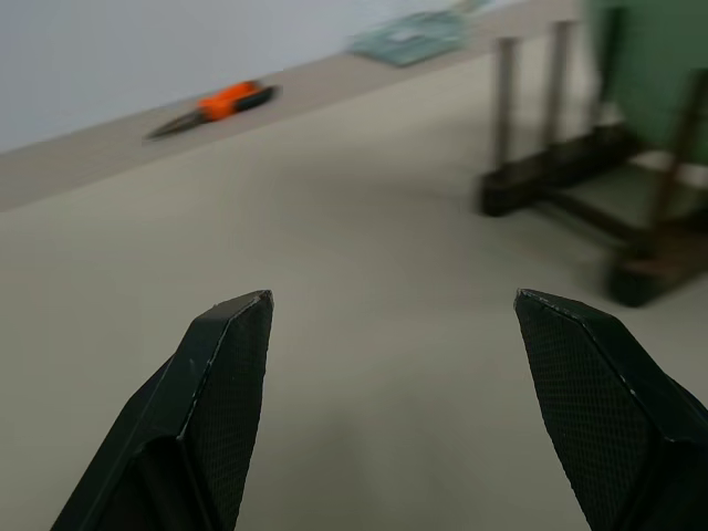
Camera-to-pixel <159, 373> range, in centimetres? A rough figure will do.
7 cm
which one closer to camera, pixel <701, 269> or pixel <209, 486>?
Pixel <209, 486>
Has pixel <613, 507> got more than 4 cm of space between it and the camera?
Yep
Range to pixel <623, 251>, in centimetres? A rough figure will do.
19 cm
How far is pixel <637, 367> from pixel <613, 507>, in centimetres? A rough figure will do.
2 cm
